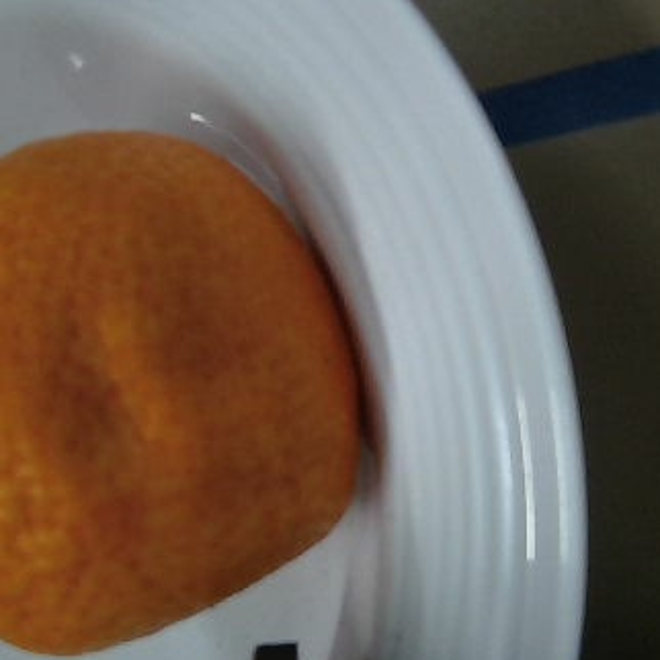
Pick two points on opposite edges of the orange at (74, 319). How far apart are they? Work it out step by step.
Real size ≈ 6.9 cm
Edge pixels: (6, 157), (197, 610)
Size in pixels = sqrt((197 - 6)^2 + (610 - 157)^2) = 492 px
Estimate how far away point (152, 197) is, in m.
0.129
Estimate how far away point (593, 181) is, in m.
0.144
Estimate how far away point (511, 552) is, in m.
0.120
